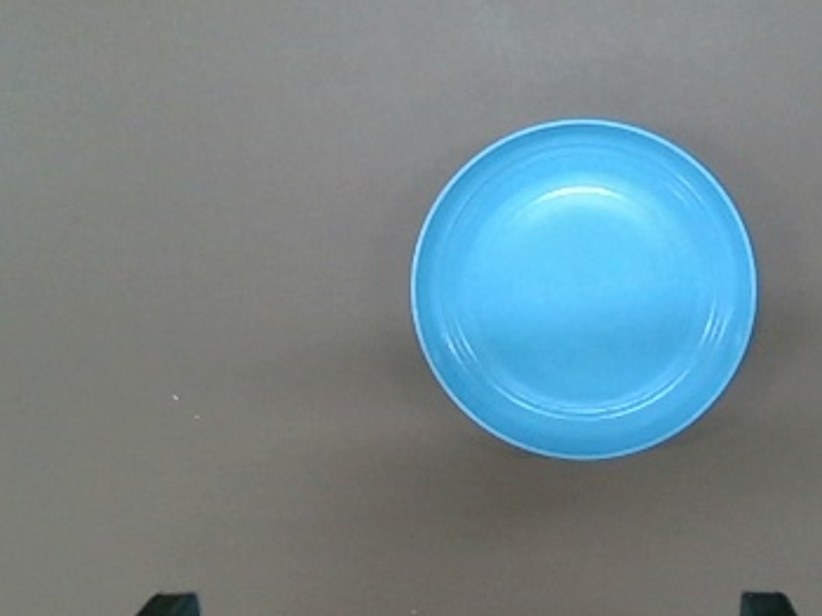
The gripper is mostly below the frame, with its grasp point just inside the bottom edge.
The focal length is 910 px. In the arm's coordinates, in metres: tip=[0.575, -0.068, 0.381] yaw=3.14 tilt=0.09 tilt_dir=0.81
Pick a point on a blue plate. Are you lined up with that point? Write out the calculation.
Blue plate: at (583, 259)
Spot straight below the gripper: (554, 273)
Offset right in the image ≈ 0.017 m
Offset up in the image ≈ 0.008 m
Image right, in the arm's axes = (cos(yaw), sin(yaw)) = (cos(3.14), sin(3.14)) = (-1.000, 0.002)
Image up, in the arm's axes = (-sin(yaw), cos(yaw)) = (-0.002, -1.000)
Move = offset right × image right + offset up × image up = 0.017 × (-1.000, 0.002) + 0.008 × (-0.002, -1.000) = (-0.017, -0.008) m
New position = tip + move = (0.575, -0.068) + (-0.017, -0.008) = (0.558, -0.076) m
Length of the move = √((-0.017)² + (-0.008)²) = 0.019 m
Lined up (within 0.02 m)? 0.019 < 0.02, so yes
